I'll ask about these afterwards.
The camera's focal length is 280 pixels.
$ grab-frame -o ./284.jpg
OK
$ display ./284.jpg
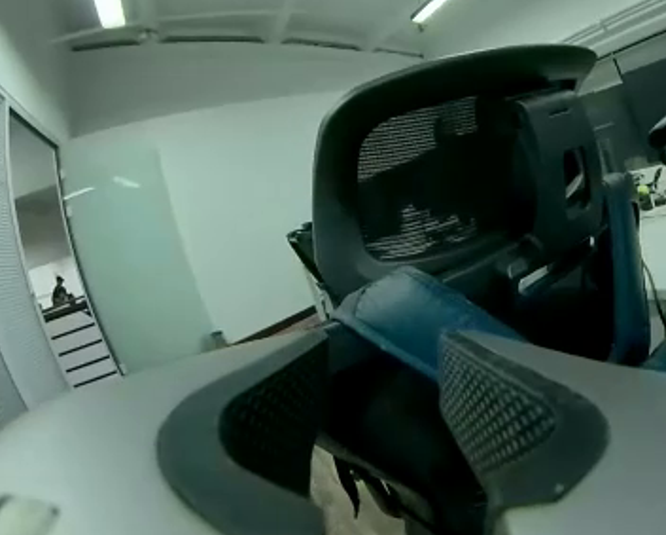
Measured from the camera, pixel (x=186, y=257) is 2.65m away.
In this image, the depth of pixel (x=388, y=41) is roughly 3.27m.
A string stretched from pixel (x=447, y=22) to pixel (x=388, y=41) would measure 0.92m.
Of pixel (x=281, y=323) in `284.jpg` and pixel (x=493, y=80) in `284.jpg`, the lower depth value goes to pixel (x=493, y=80) in `284.jpg`.
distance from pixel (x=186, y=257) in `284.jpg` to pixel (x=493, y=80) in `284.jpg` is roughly 2.91m
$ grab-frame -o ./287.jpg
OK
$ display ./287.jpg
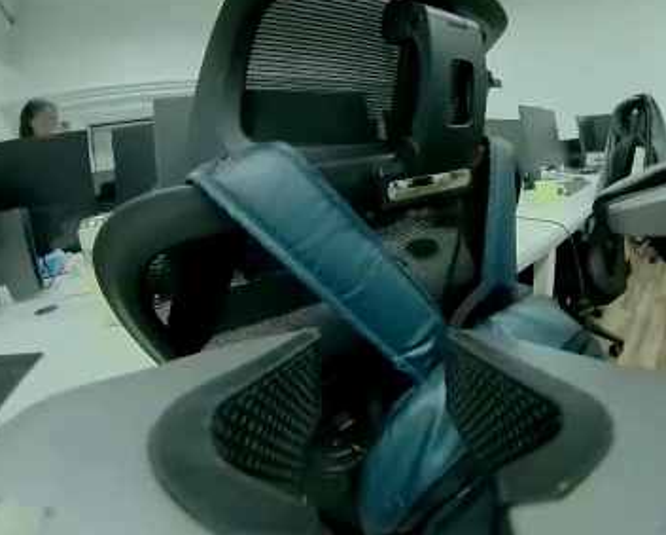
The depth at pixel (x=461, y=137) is 0.18m.
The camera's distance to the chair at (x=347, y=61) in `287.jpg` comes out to 0.18m.
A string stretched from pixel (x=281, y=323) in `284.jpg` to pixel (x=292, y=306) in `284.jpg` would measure 0.21m.
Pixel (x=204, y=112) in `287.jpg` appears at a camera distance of 0.20m.
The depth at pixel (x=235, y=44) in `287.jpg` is 0.16m.
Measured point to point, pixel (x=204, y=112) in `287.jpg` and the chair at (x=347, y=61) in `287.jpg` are 0.12m apart.
